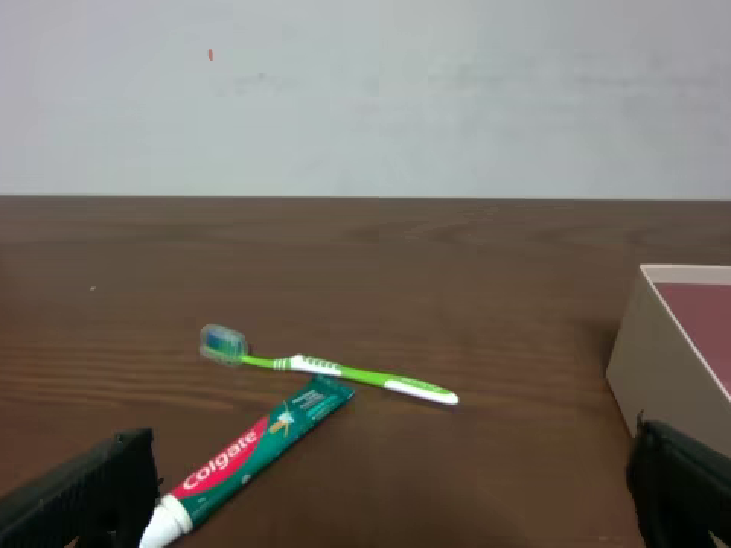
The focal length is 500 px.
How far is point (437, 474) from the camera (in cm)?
28.3
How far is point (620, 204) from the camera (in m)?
0.60
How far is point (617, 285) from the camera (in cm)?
45.1
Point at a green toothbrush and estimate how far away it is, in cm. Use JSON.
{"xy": [334, 370], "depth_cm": 34.5}
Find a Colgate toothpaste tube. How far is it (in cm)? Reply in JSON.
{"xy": [258, 448], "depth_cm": 27.8}
